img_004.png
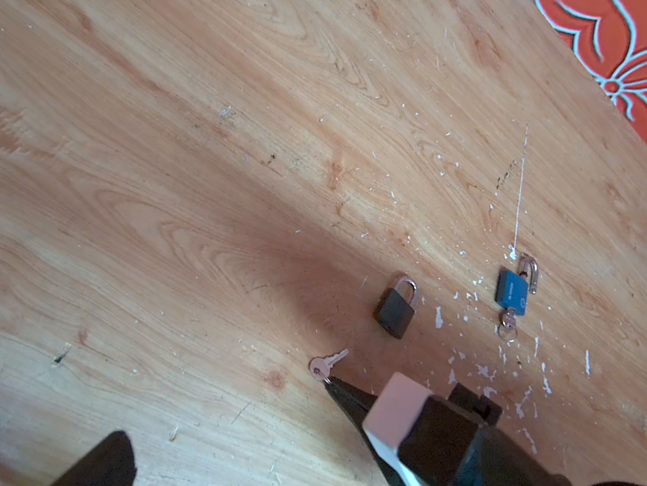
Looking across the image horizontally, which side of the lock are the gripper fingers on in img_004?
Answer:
left
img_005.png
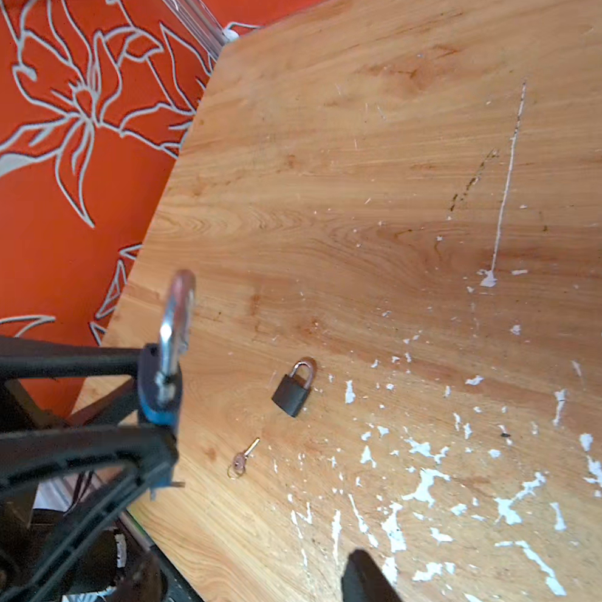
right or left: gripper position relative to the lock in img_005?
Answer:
right
